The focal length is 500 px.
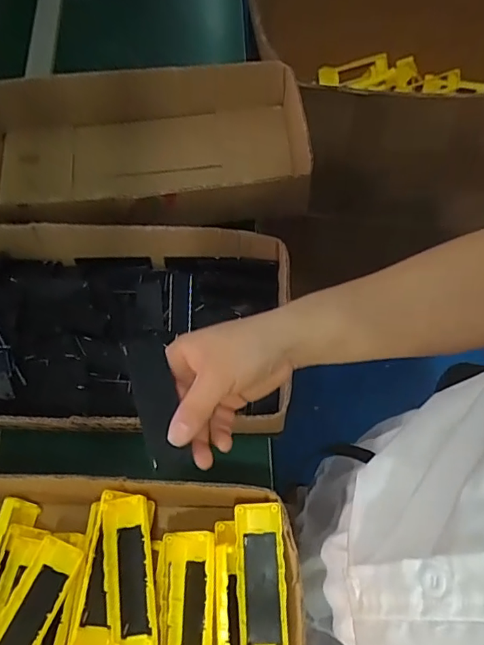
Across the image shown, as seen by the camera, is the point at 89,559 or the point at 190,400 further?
the point at 89,559

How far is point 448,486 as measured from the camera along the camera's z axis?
0.872ft

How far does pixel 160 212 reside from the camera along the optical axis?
0.636 m

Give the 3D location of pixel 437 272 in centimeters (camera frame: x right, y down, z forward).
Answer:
(14.2, -3.5, 37.1)

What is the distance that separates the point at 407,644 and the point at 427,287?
24.0 centimetres

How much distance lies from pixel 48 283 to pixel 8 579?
333 mm

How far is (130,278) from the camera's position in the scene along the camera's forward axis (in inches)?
24.53

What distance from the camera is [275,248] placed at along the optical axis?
1.935 feet

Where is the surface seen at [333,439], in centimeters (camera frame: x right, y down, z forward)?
(19.4, 24.9, 103.6)

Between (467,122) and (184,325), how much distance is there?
527 millimetres

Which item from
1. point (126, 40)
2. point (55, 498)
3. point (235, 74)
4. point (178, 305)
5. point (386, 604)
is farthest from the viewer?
point (126, 40)

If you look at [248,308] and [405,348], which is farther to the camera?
[248,308]

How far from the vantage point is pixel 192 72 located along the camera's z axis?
74.6cm

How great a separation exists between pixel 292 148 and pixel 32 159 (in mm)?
387

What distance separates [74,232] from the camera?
0.604 metres

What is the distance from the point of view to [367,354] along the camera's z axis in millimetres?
378

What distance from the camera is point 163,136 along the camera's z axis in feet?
2.634

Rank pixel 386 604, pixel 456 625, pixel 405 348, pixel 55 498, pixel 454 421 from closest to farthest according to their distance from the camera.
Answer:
1. pixel 456 625
2. pixel 386 604
3. pixel 454 421
4. pixel 405 348
5. pixel 55 498

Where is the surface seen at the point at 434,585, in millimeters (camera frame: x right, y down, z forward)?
(86, 117, 211)

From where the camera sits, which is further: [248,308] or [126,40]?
[126,40]

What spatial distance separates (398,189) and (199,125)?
354 mm

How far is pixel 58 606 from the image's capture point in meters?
0.420

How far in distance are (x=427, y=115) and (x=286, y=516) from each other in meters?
0.617
